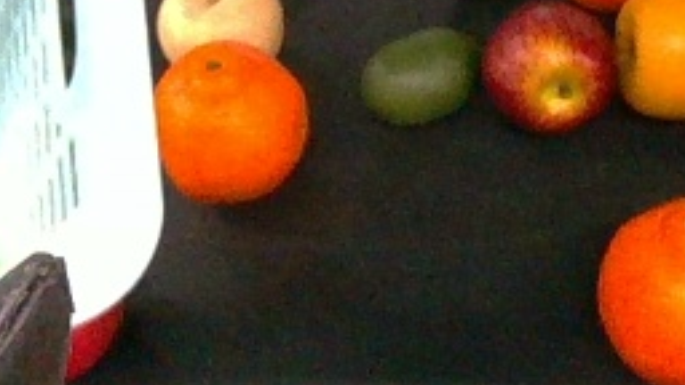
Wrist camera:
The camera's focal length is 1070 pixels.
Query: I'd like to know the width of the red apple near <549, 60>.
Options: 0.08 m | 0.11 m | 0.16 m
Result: 0.08 m
